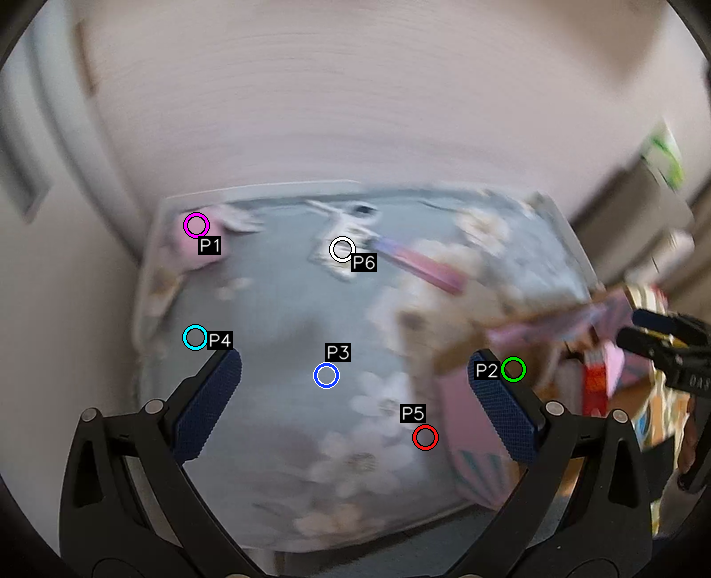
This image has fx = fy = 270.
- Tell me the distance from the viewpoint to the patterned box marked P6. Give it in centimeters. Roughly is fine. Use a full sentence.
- The z-distance from the camera to the patterned box marked P6 is 33 centimetres.
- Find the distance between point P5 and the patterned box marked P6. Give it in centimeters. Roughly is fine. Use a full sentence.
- The direct distance between point P5 and the patterned box marked P6 works out to 23 centimetres.
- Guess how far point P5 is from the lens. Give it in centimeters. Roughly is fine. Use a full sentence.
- From the lens, point P5 is about 24 centimetres away.
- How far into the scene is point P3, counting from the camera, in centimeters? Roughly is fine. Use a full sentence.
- In this image, the depth of point P3 is roughly 26 centimetres.
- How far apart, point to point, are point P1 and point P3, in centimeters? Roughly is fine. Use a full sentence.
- Point P3 lies at a distance from point P1 of about 24 centimetres.
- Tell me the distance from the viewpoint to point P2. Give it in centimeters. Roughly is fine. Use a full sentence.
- The image puts point P2 at a depth of 29 centimetres.
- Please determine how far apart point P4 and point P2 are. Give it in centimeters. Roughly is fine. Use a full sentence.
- The actual distance between point P4 and point P2 is close to 37 centimetres.
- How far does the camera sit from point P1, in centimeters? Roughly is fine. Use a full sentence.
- From the lens, point P1 is about 29 centimetres away.
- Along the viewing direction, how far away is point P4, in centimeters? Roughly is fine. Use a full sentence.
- Point P4 sits 25 centimetres from the camera.
